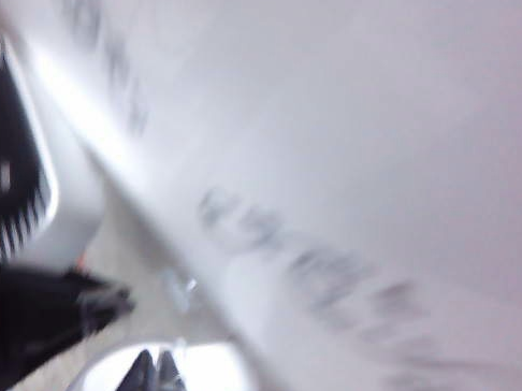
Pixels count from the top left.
fingertip-to-blue-collared tap @ (217,378) distance = 49 millimetres
